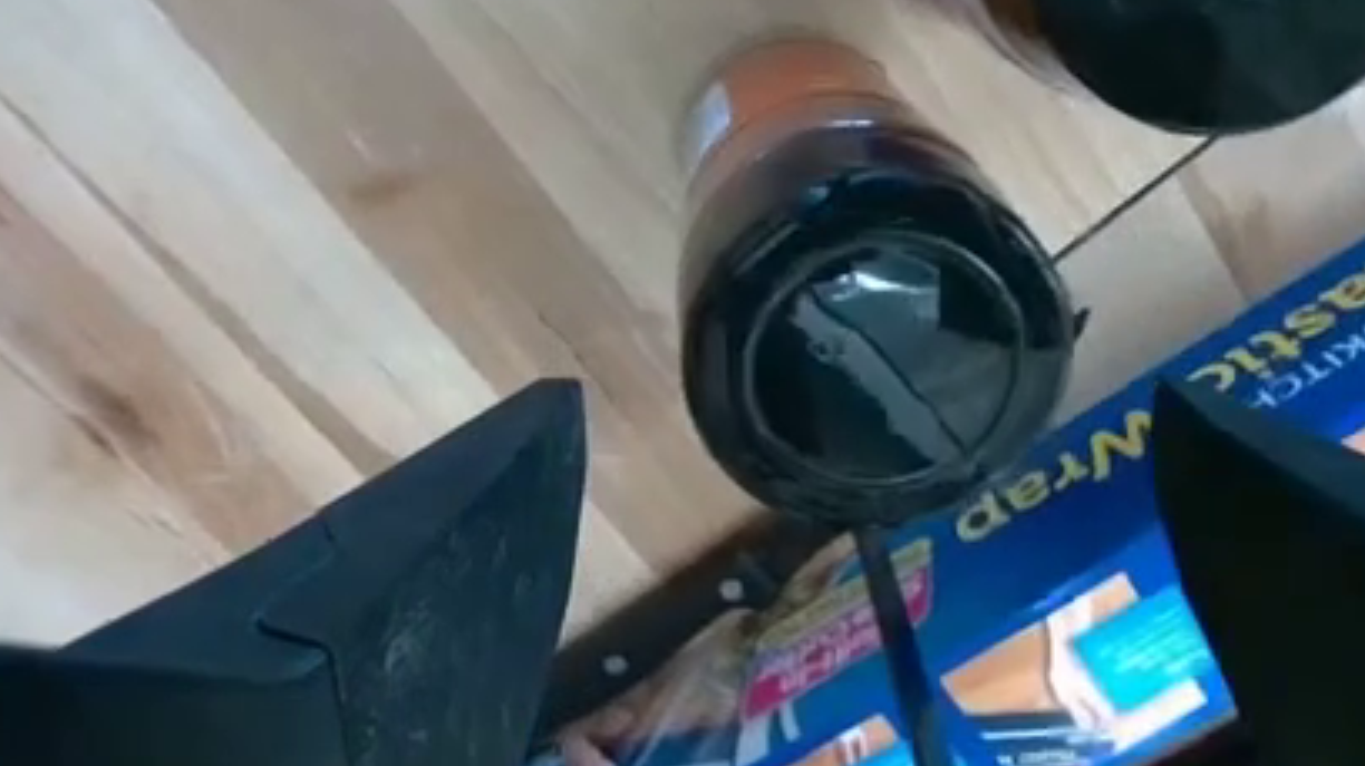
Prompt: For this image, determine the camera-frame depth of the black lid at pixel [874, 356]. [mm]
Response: 120 millimetres

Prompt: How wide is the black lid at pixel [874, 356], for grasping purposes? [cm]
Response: 4.3 centimetres

